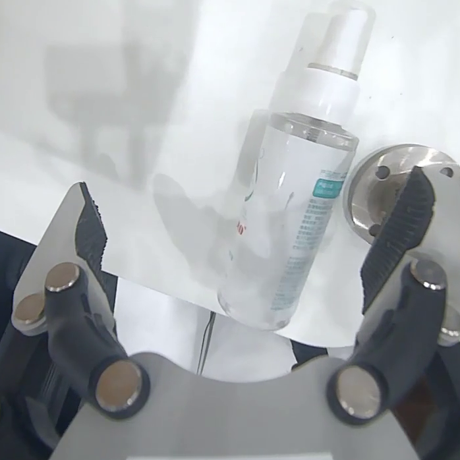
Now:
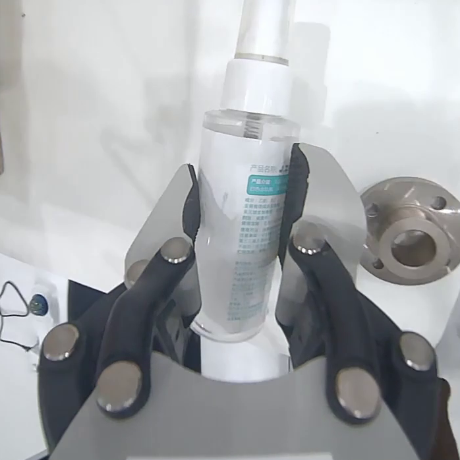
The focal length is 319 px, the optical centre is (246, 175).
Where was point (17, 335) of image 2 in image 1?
out of view
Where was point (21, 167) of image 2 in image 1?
out of view
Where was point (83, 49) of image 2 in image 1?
out of view
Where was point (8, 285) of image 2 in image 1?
out of view
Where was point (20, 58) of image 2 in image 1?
out of view
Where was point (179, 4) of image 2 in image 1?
out of view
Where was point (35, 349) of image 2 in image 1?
out of view
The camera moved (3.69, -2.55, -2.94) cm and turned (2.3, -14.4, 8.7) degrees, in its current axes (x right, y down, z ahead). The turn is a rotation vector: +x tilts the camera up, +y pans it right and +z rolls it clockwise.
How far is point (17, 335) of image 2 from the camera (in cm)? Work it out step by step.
Same point in image 1: out of view, so can't triangulate
Depth by eye ≈ 126.9 cm
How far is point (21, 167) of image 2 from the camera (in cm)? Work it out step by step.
Same point in image 1: out of view, so can't triangulate
Depth by eye ≈ 23.6 cm
